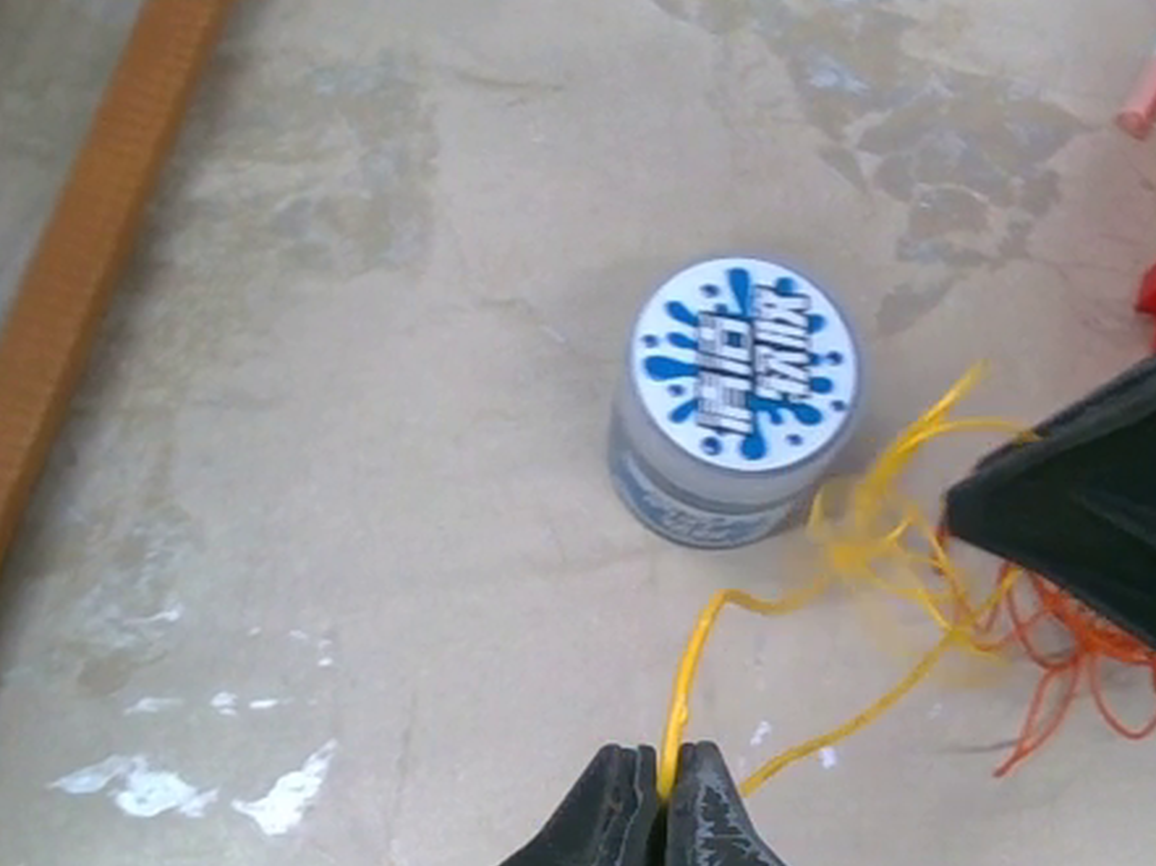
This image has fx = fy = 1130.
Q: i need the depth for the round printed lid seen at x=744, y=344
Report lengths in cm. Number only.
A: 29.1
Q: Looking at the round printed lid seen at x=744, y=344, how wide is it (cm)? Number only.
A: 5.9
